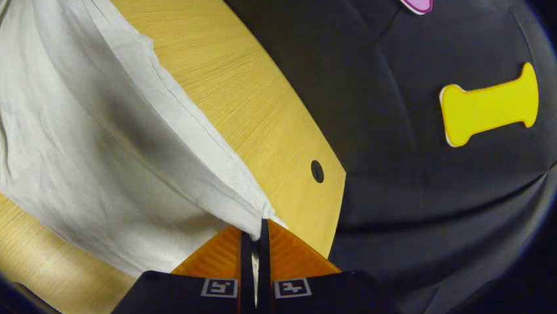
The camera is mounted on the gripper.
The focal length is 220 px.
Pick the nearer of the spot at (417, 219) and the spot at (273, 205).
spot at (273, 205)
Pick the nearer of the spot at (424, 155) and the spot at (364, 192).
spot at (424, 155)
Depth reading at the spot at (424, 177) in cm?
48.7
